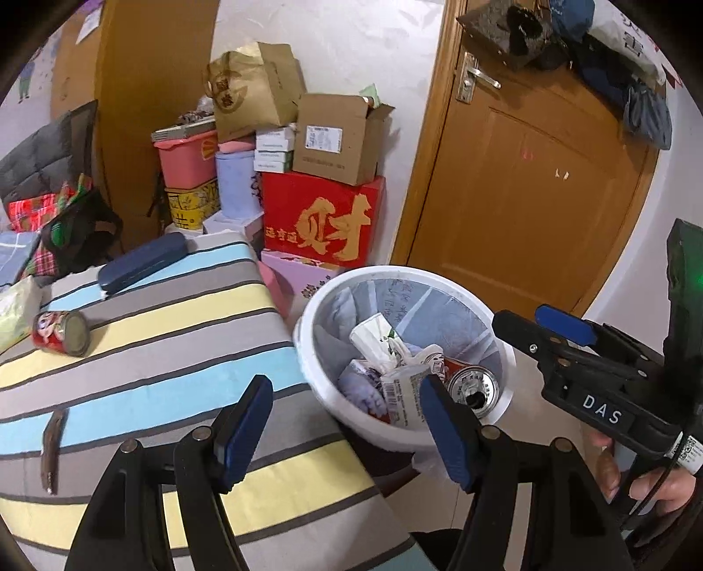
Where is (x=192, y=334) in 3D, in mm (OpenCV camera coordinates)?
(-157, 26, 239)

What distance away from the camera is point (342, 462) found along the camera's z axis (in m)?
0.175

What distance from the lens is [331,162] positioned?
2.304ft

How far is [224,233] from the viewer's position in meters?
0.381

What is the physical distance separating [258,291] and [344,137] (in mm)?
569

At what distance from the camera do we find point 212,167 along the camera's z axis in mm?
810

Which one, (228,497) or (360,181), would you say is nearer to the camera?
(228,497)

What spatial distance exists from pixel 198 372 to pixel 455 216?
873mm

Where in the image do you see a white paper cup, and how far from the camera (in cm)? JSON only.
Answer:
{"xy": [402, 391], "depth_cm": 23.5}

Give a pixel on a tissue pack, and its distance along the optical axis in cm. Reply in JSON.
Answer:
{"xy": [374, 338], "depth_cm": 36.2}

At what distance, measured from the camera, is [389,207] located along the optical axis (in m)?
0.918

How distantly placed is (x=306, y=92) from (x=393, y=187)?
1.552 ft

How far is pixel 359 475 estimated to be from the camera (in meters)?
0.168

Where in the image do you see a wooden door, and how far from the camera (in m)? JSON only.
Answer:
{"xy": [527, 198], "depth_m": 0.690}

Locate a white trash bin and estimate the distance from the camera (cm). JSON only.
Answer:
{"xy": [308, 352], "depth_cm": 23.8}

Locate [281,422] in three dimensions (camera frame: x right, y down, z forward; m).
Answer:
(-0.051, 0.088, 0.191)

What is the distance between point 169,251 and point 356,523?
0.373 metres

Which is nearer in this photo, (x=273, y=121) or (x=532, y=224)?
(x=273, y=121)

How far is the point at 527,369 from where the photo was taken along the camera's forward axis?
0.914m

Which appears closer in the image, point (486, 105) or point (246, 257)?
point (246, 257)

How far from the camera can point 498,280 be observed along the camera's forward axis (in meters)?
0.920

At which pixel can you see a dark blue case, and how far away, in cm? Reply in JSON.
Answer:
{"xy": [143, 262], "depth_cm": 28.0}

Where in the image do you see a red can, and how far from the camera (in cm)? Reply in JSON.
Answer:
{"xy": [472, 387], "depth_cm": 21.3}
